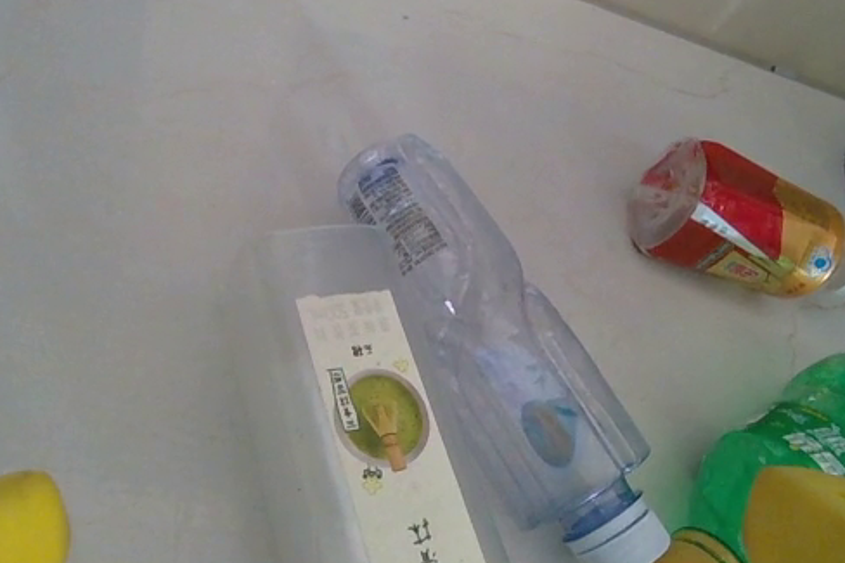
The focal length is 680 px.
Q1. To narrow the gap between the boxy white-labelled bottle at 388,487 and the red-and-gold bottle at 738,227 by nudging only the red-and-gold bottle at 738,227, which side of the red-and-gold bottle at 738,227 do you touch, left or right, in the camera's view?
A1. Right.

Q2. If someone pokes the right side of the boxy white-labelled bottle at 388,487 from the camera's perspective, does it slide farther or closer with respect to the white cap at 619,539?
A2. Farther.

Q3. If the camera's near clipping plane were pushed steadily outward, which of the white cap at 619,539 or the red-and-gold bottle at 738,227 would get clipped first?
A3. The white cap.

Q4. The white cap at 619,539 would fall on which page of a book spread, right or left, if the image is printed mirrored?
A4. Left.

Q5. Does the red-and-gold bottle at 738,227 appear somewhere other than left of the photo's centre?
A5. Yes.

